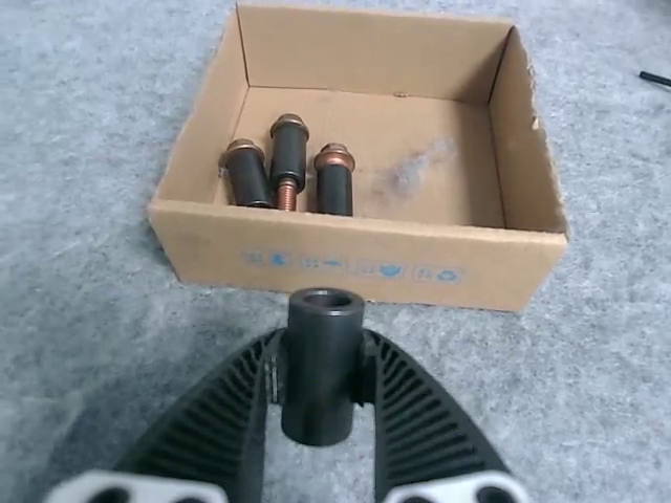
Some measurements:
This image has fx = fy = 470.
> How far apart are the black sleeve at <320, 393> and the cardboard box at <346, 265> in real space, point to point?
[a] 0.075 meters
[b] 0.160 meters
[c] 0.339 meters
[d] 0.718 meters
[a] 0.075 meters
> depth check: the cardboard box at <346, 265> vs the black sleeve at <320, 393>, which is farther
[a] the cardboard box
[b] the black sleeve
[a] the cardboard box
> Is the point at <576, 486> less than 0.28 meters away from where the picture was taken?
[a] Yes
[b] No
[a] Yes
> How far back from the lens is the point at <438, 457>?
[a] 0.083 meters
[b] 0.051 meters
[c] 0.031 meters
[a] 0.083 meters
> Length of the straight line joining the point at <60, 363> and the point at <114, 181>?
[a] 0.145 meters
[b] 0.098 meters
[b] 0.098 meters
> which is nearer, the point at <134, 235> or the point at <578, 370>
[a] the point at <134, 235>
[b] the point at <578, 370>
[b] the point at <578, 370>
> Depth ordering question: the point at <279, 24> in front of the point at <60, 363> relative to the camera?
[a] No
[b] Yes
[a] No
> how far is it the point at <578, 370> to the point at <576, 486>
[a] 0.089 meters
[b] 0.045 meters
[b] 0.045 meters
